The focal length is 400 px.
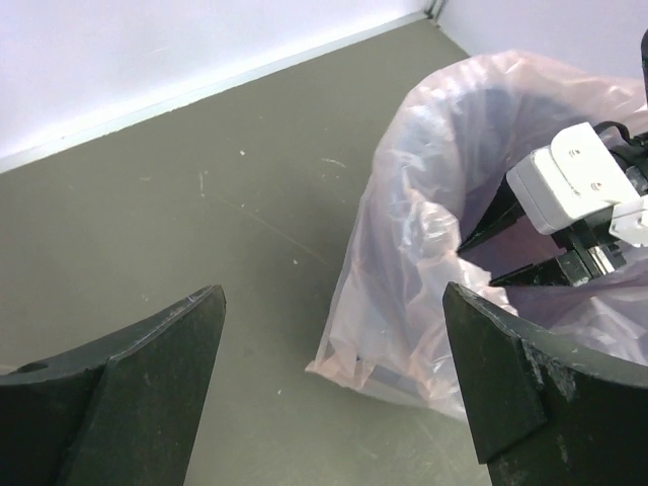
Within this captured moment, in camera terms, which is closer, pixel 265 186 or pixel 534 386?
pixel 534 386

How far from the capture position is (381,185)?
25.9 centimetres

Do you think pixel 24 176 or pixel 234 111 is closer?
pixel 24 176

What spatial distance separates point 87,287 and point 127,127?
24.1cm

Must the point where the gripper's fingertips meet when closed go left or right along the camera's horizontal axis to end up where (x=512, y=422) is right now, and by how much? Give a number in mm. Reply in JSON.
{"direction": "right", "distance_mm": 41}

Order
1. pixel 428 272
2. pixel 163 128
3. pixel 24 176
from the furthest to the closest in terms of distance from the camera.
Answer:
pixel 163 128 > pixel 24 176 > pixel 428 272

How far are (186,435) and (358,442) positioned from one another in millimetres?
366

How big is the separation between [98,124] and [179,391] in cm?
56.3

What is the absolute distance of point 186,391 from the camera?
0.111 meters

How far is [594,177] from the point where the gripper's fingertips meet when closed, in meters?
0.150

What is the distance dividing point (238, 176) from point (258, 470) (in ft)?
1.195

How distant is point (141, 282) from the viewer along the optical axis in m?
0.459

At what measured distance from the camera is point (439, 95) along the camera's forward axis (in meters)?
0.278

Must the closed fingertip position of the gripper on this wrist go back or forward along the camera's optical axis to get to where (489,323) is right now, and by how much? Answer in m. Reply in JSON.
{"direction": "back", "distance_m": 0.046}

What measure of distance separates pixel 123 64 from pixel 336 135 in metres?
0.313

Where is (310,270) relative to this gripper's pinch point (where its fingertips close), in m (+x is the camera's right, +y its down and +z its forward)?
(-0.025, 0.016, 0.364)

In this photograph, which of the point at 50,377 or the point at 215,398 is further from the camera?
the point at 215,398

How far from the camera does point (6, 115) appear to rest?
1.548 ft

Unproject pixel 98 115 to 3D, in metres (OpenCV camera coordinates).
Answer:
(-0.321, -0.178, 0.546)

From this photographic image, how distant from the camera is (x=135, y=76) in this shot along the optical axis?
0.541 meters

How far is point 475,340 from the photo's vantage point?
11.4 cm

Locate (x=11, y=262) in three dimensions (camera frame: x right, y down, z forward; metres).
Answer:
(-0.356, 0.021, 0.439)

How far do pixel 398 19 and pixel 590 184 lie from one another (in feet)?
2.496

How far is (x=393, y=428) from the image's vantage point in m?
0.445

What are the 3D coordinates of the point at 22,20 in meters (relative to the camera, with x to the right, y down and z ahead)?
(-0.321, -0.233, 0.411)

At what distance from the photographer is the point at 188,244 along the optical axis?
1.619 feet

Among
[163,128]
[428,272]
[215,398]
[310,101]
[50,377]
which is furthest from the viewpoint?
[310,101]
